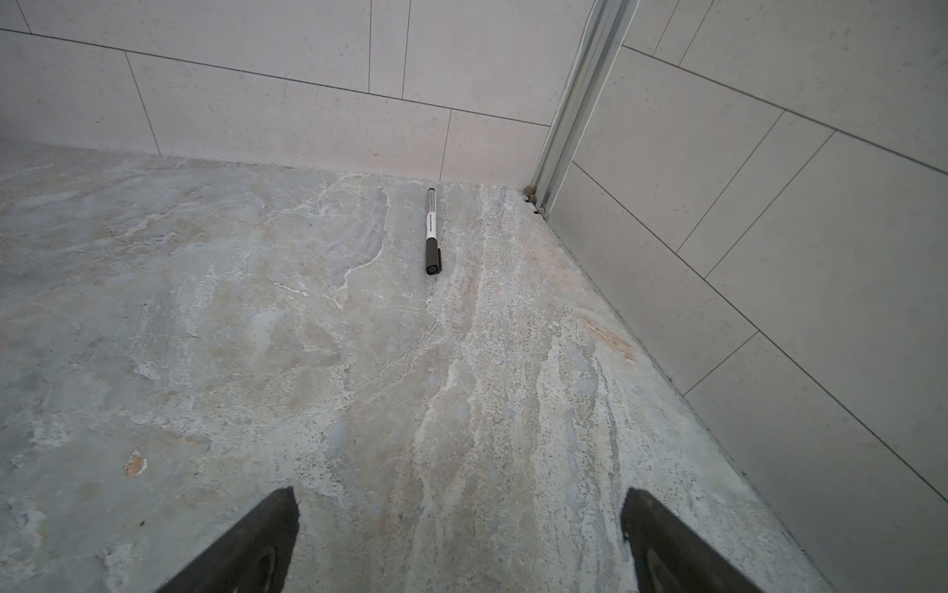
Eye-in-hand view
Q: Needed: the hand-frame displacement taking the fingertips to the marker at (432, 233). Report lengths in millimetres. Reply in plain English.
A: 24 millimetres to the left, 3 millimetres up and 267 millimetres forward in the gripper frame.
